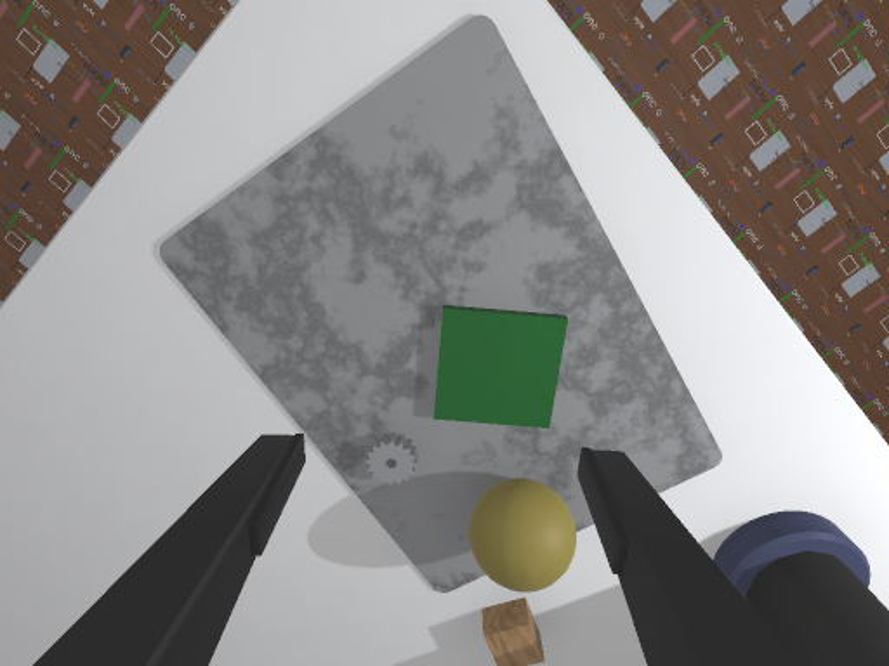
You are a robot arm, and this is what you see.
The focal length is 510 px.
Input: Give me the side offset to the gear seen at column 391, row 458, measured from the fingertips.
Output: Left by 3.5 centimetres
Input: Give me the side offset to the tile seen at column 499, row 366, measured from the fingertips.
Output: Right by 2.8 centimetres
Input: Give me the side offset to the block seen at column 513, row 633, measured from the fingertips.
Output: Right by 4.3 centimetres
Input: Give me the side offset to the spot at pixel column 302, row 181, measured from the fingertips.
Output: Left by 7.6 centimetres
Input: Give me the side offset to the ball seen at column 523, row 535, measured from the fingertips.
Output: Right by 4.0 centimetres
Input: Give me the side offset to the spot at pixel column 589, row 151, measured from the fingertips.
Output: Right by 7.0 centimetres
